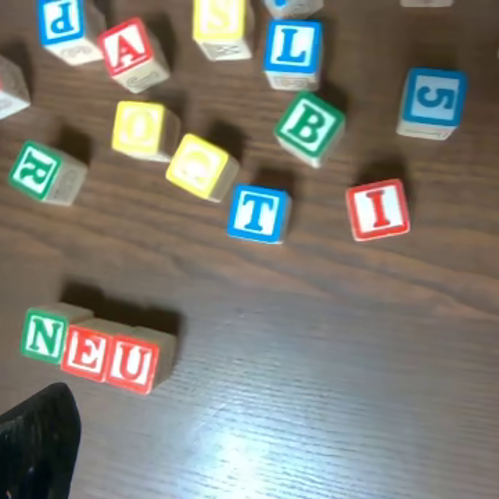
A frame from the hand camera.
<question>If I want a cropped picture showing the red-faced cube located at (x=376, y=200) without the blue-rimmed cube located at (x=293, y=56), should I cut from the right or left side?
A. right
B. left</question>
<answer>B</answer>
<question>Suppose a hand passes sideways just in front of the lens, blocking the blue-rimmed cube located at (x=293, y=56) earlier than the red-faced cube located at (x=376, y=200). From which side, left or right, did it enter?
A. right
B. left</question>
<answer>B</answer>
